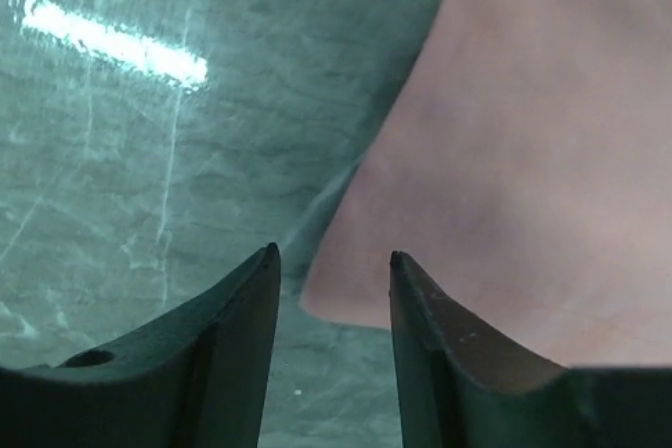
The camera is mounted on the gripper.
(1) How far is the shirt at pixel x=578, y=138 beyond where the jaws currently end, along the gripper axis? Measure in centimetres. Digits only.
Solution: 4
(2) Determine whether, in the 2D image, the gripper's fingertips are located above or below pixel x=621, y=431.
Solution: above
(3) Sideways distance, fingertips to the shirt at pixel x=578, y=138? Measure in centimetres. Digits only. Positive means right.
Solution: +7
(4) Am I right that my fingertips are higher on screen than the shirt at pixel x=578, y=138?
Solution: no
